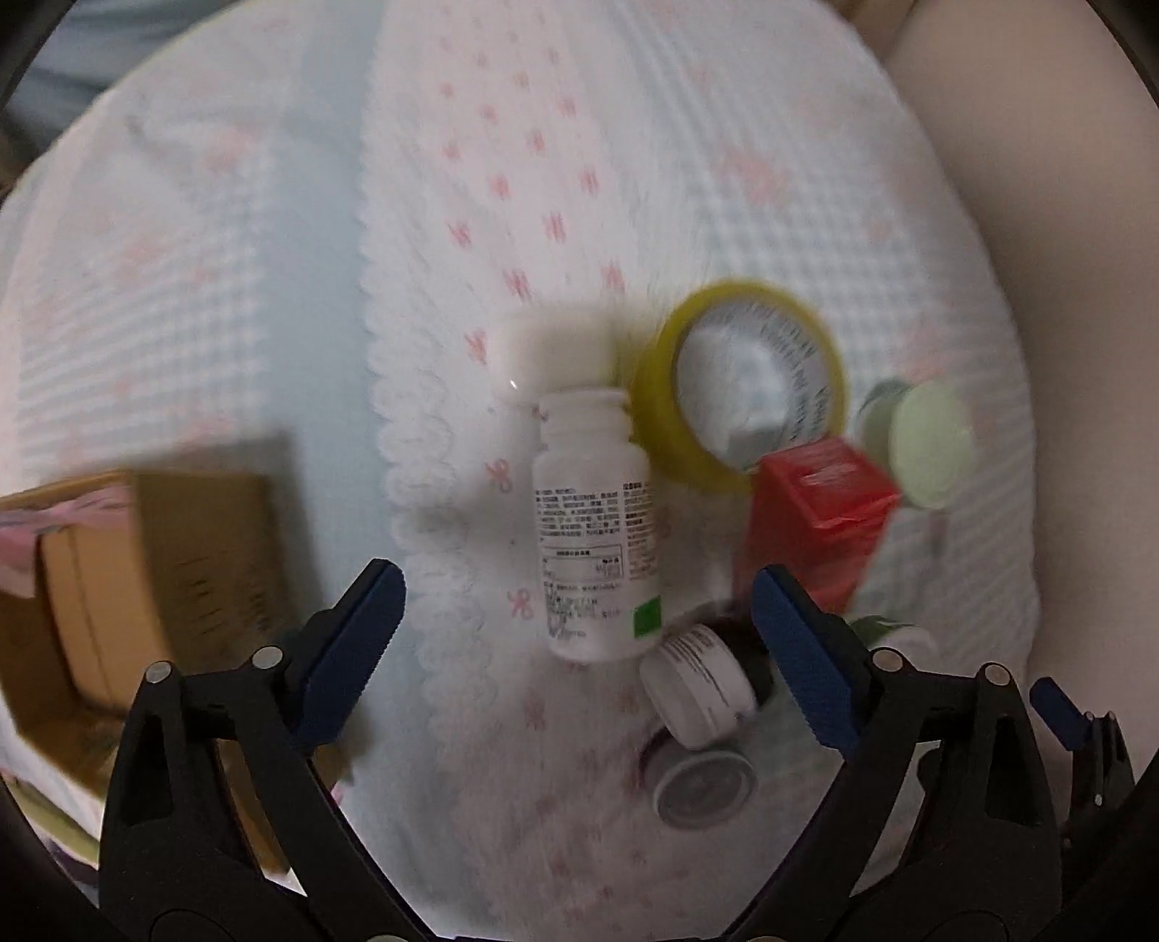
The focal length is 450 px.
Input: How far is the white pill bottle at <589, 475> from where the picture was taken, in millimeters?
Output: 153 mm
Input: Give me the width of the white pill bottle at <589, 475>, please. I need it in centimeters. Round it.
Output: 4 cm
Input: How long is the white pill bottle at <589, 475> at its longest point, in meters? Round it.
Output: 0.10 m
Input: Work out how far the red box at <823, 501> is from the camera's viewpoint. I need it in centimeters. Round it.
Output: 13 cm
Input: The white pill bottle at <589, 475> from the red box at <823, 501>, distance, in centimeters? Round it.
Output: 8 cm
